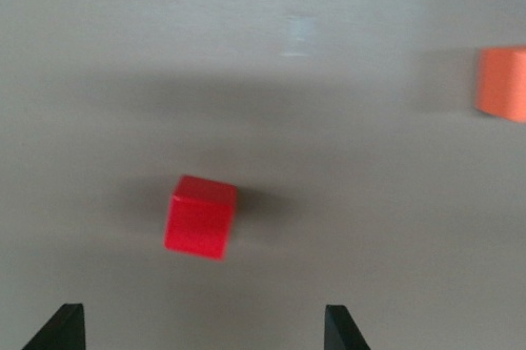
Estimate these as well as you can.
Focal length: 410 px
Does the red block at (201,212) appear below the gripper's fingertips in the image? Nope.
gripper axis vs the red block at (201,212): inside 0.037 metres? Yep.
